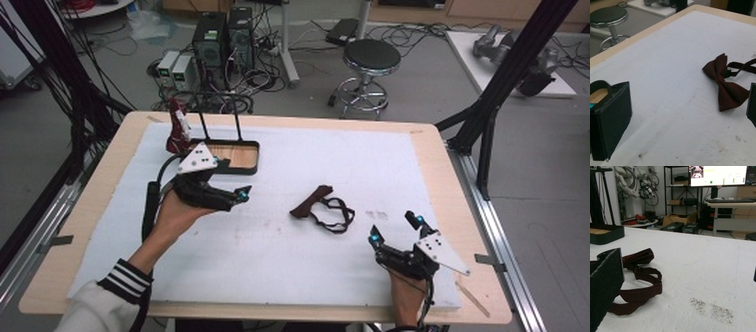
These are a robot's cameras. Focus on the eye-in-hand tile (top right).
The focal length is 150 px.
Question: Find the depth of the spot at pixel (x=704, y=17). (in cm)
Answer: 52.9cm

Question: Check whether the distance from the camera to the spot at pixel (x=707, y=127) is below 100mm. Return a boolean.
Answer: false

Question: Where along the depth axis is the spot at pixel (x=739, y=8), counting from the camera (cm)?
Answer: 188.4cm

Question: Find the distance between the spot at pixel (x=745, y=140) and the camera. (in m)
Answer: 0.220m

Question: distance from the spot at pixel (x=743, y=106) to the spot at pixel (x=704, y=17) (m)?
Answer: 0.385m

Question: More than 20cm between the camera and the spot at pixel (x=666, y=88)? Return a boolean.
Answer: true

